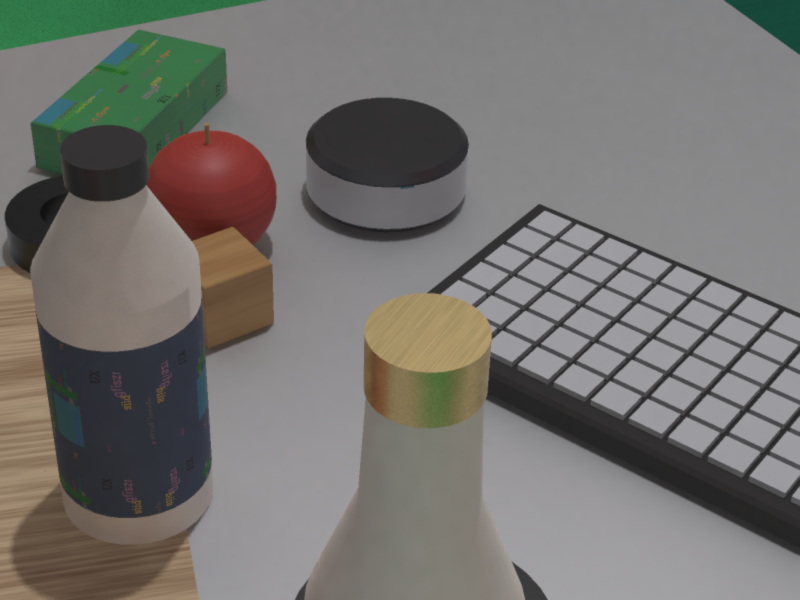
The block located at <233, 286> — depth (mm)? Answer: 713 mm
What is the true 3D distance from the block located at <233, 286> to the can located at <386, 164> (mm)? Answer: 121 mm
The bottle located at <123, 347> or the point at <602, 68>, farther from camera? Answer: the point at <602, 68>
Is distance camera to the can located at <386, 164> smaller than 300 mm? (Y/N) Answer: N
If I'm looking through this camera, how far away is the point at <106, 42> (mm)? Answer: 958 mm
How far away does the point at <601, 259> sit from the point where this was shot (mm)? Answer: 765 mm
